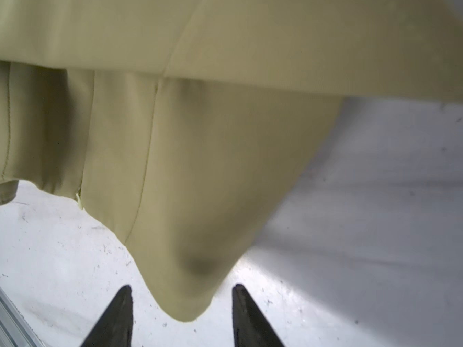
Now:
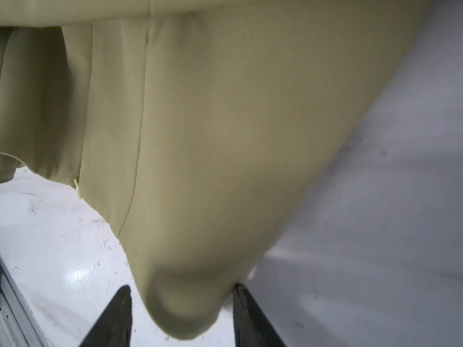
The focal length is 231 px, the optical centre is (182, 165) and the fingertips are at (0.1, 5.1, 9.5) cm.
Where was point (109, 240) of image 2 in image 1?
[109, 245]
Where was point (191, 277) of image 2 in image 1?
[189, 273]
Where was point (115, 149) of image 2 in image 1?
[121, 170]
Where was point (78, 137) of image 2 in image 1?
[80, 157]
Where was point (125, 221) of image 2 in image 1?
[131, 230]
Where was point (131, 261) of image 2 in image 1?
[137, 261]
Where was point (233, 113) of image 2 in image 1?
[224, 154]
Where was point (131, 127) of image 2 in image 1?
[138, 154]
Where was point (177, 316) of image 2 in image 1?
[178, 304]
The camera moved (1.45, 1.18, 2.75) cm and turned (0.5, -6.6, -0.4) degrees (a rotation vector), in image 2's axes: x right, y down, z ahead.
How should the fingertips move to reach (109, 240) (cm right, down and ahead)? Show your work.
Match in image 1: (109, 245)
Lens distortion: small
With the camera's turn undone = (109, 245) rotated by (-0.5, 6.6, 0.4) degrees = (137, 244)
Parallax in x = 137 - 109 = 28 px
Pixels from centre = 137 - 182 = -45 px
Depth = (focal length · move right - pixels from centre · move ahead) / parallax = (231 · 1.45 - (-45) · 2.75) / 28 = (334.95 - (-123.75)) / 28 = 458.7 / 28 = 16.4 cm
Right of the camera ≈ -5.2 cm
Down from the camera ≈ 4.9 cm
From the fingertips = (right, down, depth) - fingertips = (-5.2, 4.9, 16.4) - (0.1, 5.1, 9.5) = (-5.3, -0.2, 6.9) cm
Between the fingers? no
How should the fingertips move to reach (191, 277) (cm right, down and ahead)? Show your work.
Match in image 1: (189, 273)
Lens distortion: small
With the camera's turn undone = (189, 273) rotated by (-0.5, 6.6, 0.4) degrees = (215, 277)
Parallax in x = 215 - 191 = 24 px
Pixels from centre = 215 - 182 = 33 px
Depth = (focal length · move right - pixels from centre · move ahead) / parallax = (231 · 1.45 - 33 · 2.75) / 24 = (334.95 - 90.75) / 24 = 244.2 / 24 = 10.2 cm
Right of the camera ≈ 0.4 cm
Down from the camera ≈ 4.6 cm
From the fingertips = (right, down, depth) - fingertips = (0.4, 4.6, 10.2) - (0.1, 5.1, 9.5) = (0.3, -0.5, 0.7) cm
Between the fingers? maybe
